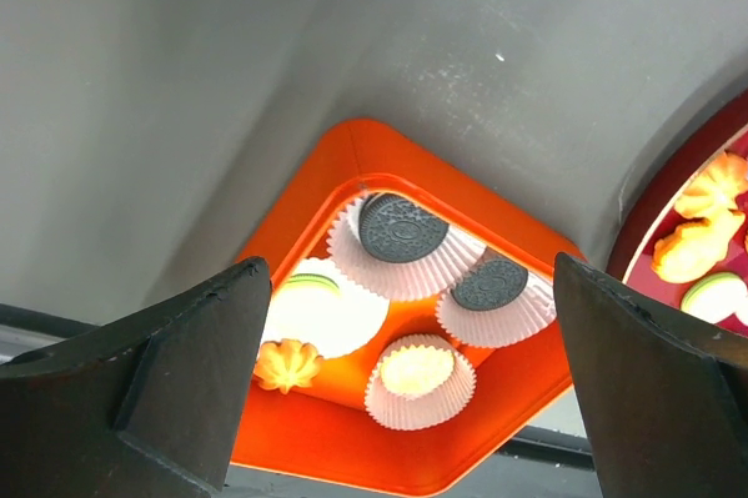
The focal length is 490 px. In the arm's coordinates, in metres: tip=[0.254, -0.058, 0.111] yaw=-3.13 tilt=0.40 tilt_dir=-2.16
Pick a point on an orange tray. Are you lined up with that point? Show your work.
Orange tray: at (315, 433)
Spot straight below the gripper: (363, 140)
Gap right in the picture ≈ -0.044 m
Gap up in the picture ≈ -0.183 m
Picture right, in the arm's axes = (cos(yaw), sin(yaw)) = (cos(-3.13), sin(-3.13)) = (-1.000, -0.012)
Picture up, in the arm's axes = (-sin(yaw), cos(yaw)) = (0.012, -1.000)
Move = gap right * picture right + gap up * picture up = -0.044 * (-1.000, -0.012) + (-0.183) * (0.012, -1.000) = (0.042, 0.184) m
New position = tip + move = (0.254, -0.058) + (0.042, 0.184) = (0.296, 0.126) m
Distance to move = sqrt(0.042^2 + 0.184^2) = 0.189 m
Lined up (within 0.02 m)? 0.189 >= 0.02, so no
